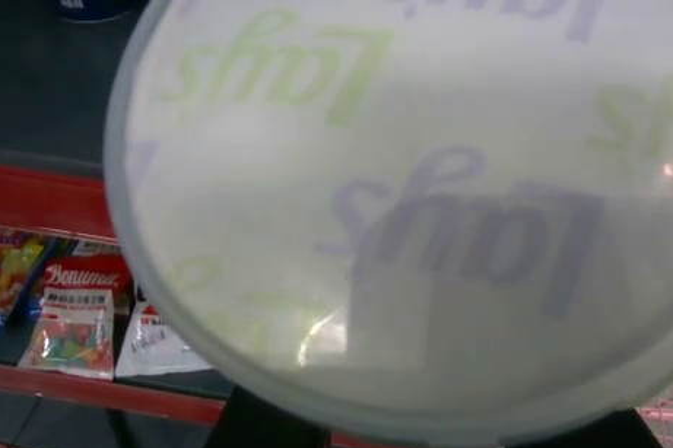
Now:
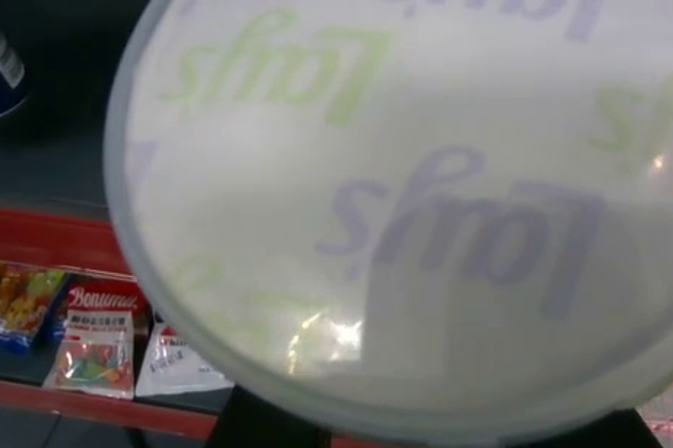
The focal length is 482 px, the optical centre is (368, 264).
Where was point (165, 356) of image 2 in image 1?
[147, 336]
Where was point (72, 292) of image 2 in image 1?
[49, 269]
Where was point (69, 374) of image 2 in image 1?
[45, 353]
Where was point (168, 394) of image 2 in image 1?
[149, 375]
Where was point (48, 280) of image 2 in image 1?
[24, 257]
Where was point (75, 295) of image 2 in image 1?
[52, 272]
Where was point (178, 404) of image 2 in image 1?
[160, 385]
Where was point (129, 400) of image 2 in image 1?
[109, 381]
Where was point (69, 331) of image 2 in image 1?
[46, 310]
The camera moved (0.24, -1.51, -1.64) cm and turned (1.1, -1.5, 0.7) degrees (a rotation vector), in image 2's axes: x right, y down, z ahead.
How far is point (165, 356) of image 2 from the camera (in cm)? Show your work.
Match in image 1: (147, 336)
Lens distortion: small
With the camera's turn undone = (147, 336) rotated by (-1.1, 1.5, -0.7) degrees = (162, 347)
Parallax in y = 347 - 356 = -9 px, too small to triangulate
Depth ≈ 66.8 cm
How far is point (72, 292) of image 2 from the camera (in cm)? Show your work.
Match in image 1: (49, 269)
Lens distortion: small
With the camera's turn undone = (49, 269) rotated by (-1.1, 1.5, -0.7) degrees = (67, 282)
Parallax in y = 282 - 292 = -10 px
Pixels from centre = 282 - 264 = 18 px
Depth = (focal length · move down - pixels from centre · move ahead) / parallax = (482 · (-1.51) - 18 · (-1.64)) / (-10) = (-727.82 - (-29.52)) / (-10) = -698.3 / (-10) = 69.8 cm
